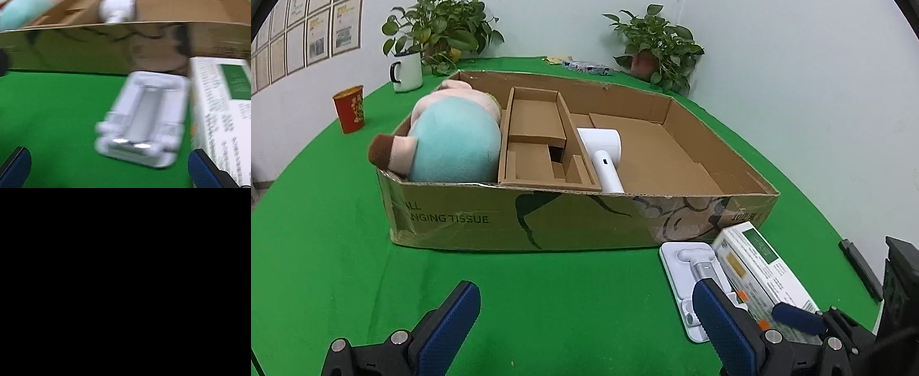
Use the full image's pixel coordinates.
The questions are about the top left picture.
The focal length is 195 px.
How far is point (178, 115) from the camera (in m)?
0.168
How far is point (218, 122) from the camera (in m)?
0.129
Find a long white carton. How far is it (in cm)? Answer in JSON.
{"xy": [236, 126], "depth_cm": 12.3}
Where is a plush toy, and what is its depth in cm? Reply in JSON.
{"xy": [22, 9], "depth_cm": 28.2}
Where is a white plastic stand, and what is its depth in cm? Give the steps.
Pixel: (145, 120)
Edges: (109, 111), (183, 124)
Span in pixels = √((183 − 109)² + (124 − 111)²) = 75 px
True span ≈ 7.0 cm
Distance from the camera = focal length × true span ÷ span in pixels = 195 × 7.0 ÷ 75 = 18.2 cm
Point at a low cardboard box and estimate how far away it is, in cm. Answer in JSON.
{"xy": [216, 45], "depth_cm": 17.4}
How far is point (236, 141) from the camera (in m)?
0.114
